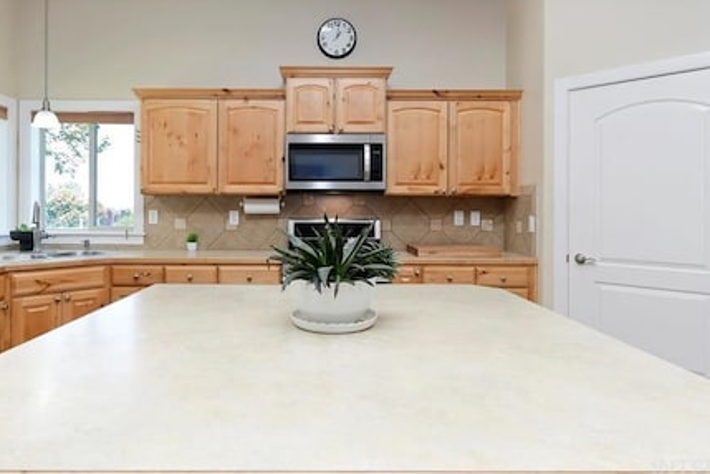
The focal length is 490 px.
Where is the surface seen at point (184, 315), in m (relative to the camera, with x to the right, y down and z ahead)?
(-0.53, 0.24, 1.50)

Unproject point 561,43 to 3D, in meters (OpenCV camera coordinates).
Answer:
(1.39, -1.31, 3.29)

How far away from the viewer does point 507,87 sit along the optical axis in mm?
4040

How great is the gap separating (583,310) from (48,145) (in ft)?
14.2

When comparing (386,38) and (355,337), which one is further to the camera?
(386,38)

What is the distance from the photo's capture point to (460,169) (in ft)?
12.4

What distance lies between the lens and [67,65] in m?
3.85

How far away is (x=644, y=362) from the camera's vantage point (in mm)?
1132

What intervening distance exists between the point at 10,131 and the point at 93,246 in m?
1.14

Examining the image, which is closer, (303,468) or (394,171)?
(303,468)

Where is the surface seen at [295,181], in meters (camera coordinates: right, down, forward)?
(-0.46, -0.43, 3.65)

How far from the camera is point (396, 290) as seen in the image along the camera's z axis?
1958mm

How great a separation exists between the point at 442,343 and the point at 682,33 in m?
2.71

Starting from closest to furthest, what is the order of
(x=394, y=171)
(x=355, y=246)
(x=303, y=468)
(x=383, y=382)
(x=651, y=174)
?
(x=303, y=468), (x=383, y=382), (x=355, y=246), (x=651, y=174), (x=394, y=171)

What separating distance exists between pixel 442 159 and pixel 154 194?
2.29 meters

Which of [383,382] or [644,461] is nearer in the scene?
[644,461]

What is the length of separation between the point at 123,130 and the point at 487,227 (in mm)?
3186

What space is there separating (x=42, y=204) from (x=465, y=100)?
3580mm

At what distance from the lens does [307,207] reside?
13.3 feet

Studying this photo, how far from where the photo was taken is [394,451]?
70 centimetres

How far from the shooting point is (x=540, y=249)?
138 inches

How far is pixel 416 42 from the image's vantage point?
4.03m

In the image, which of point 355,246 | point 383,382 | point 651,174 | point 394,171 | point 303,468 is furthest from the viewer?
point 394,171
